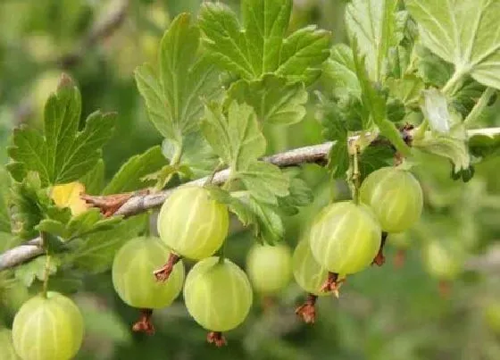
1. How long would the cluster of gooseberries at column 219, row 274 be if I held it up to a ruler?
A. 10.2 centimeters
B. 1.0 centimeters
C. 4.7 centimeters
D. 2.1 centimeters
A.
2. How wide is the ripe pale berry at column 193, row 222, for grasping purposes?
1.7 centimeters
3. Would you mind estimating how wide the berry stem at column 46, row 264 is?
0.1 centimeters
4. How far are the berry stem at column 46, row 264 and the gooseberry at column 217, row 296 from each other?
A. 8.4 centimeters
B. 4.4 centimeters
B.
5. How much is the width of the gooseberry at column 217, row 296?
1.6 centimeters
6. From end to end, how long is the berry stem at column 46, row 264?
1.6 centimeters
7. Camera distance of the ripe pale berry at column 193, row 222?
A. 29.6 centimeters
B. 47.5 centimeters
A.
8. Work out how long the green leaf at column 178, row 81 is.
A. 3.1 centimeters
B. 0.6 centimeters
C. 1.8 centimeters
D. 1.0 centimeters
A.
